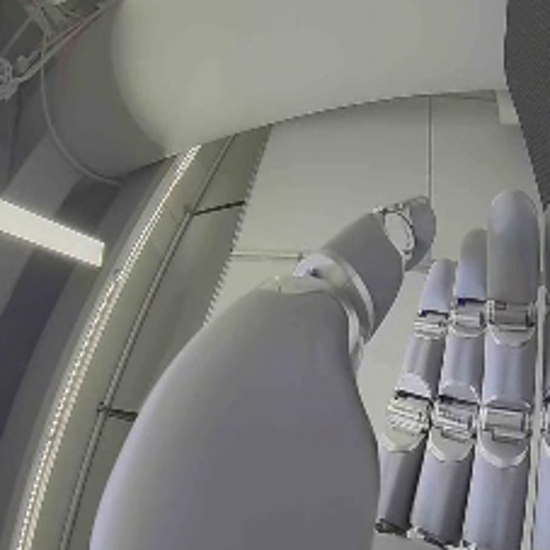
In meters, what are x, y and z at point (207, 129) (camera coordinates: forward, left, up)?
(1.633, 0.351, 0.586)

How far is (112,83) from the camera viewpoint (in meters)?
1.484

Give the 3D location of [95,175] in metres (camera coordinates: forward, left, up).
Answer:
(1.993, 1.156, 0.530)

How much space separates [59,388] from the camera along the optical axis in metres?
1.399

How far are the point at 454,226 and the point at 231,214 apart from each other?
117.4 centimetres

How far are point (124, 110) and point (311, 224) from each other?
1093 millimetres

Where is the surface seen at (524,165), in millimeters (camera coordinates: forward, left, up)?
(1066, -977, 400)

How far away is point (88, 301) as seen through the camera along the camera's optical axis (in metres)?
1.588

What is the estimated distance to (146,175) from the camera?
6.366 ft

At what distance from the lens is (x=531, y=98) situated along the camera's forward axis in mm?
415

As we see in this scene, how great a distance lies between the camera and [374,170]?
1.342 m

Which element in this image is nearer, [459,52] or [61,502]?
[459,52]

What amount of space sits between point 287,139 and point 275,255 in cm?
58.1

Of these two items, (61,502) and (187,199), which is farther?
(187,199)

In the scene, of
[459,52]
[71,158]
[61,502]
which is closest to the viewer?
[459,52]

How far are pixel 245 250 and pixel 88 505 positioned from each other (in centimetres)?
134.5

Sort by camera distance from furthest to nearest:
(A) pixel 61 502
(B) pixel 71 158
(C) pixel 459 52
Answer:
(B) pixel 71 158
(A) pixel 61 502
(C) pixel 459 52

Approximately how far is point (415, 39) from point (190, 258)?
4.555 feet

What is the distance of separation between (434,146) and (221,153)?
4.618 ft

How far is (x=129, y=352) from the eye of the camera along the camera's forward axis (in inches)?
68.15

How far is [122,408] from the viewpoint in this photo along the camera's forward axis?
5.269ft

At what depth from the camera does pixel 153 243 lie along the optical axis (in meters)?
1.893

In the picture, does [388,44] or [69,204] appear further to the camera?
[69,204]
